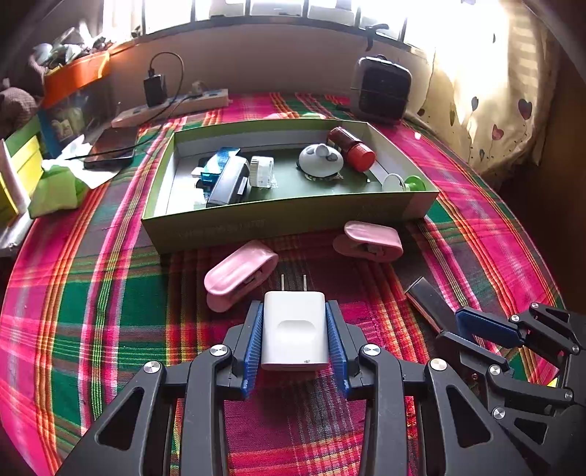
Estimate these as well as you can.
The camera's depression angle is 49 degrees.
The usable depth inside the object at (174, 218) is 3.4 centimetres.
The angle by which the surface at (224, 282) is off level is 5 degrees.
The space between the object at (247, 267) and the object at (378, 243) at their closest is 4.3 centimetres.
